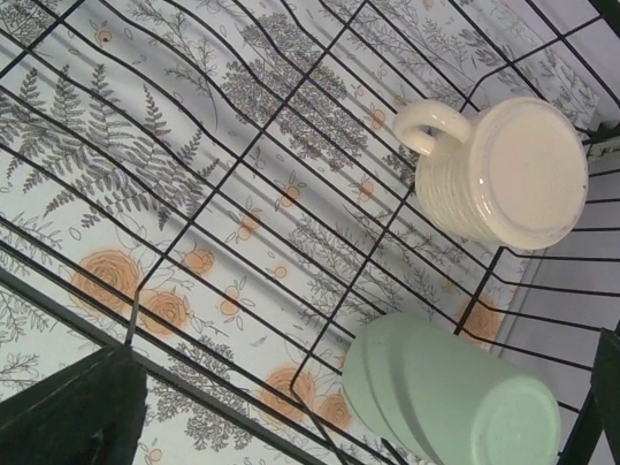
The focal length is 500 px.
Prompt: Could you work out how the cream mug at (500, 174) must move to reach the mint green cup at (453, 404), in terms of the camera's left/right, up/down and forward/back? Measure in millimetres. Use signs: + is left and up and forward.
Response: (+41, -122, -61)

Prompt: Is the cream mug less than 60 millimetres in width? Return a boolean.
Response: False

